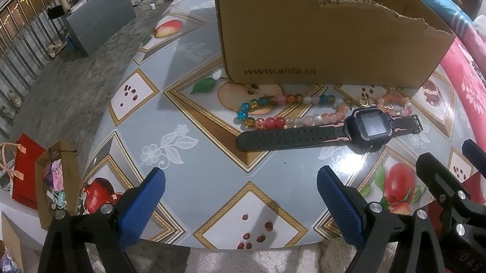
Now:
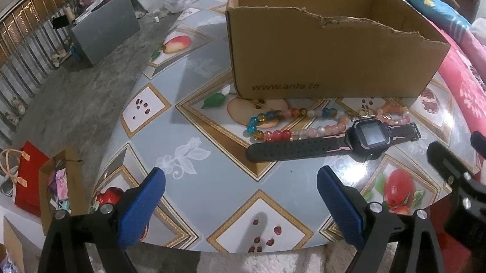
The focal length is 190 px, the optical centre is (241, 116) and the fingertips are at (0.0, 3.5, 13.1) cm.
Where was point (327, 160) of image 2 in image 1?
[324, 151]
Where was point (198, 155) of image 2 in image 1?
[185, 143]
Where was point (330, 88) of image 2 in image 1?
[328, 74]
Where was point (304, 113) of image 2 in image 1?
[300, 99]
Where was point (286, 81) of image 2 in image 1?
[280, 66]
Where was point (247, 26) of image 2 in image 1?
[237, 4]
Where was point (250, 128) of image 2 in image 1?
[241, 115]
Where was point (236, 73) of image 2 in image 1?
[226, 55]
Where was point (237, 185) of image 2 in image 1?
[226, 176]
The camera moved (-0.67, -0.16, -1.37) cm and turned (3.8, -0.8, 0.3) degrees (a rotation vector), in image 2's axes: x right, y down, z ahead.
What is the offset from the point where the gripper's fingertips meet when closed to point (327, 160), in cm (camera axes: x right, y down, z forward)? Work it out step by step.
In image 1: (324, 151)
Lens distortion: small
Corrected for the turn = (324, 151) rotated by (-3.8, 0.8, -0.3) degrees = (329, 164)
Shift in y = 164 - 160 = 4 px, too small to triangulate
Estimated depth ≈ 17.4 cm
Right of the camera ≈ 8.6 cm
Down from the camera ≈ 4.4 cm
From the fingertips = (right, down, depth) - fingertips = (8.6, 4.4, 17.4) - (0.0, 3.5, 13.1) = (8.6, 0.9, 4.3) cm
Between the fingers? no
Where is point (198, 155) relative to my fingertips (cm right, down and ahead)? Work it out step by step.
In image 1: (185, 143)
Lens distortion: small
Corrected for the turn = (185, 143) rotated by (-3.8, 0.8, -0.3) degrees = (187, 156)
Shift in x = 187 - 198 = -11 px
Pixels from centre = 187 - 241 = -54 px
Depth = (focal length * move right - pixels from centre * move ahead) / shift = (190 * (-0.67) - (-54) * (-1.37)) / (-11) = (-127.3 - 73.98) / (-11) = -201.28 / (-11) = 18.3 cm
Right of the camera ≈ -4.3 cm
Down from the camera ≈ 3.8 cm
From the fingertips = (right, down, depth) - fingertips = (-4.3, 3.8, 18.3) - (0.0, 3.5, 13.1) = (-4.3, 0.3, 5.2) cm
Between the fingers? no
